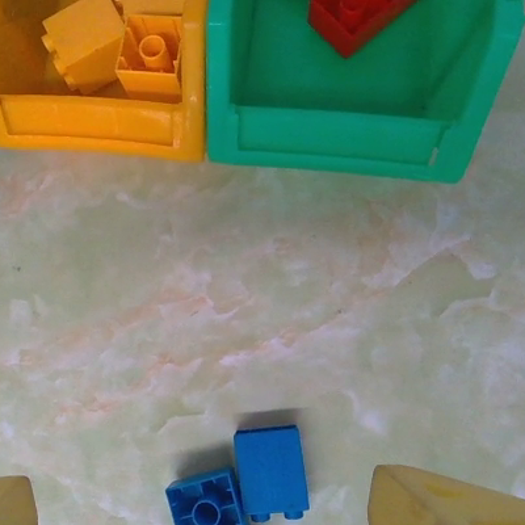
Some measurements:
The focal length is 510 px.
To nudge the smaller red lego at (352, 11) with the gripper, which way should the gripper head, left or right, from the camera's view?
Answer:
right
If a gripper meant to grasp the rightmost of the blue lego at (209, 520) or the smaller red lego at (352, 11) in the image slipped onto the other one, which did it end up grasping?
Answer:
the blue lego
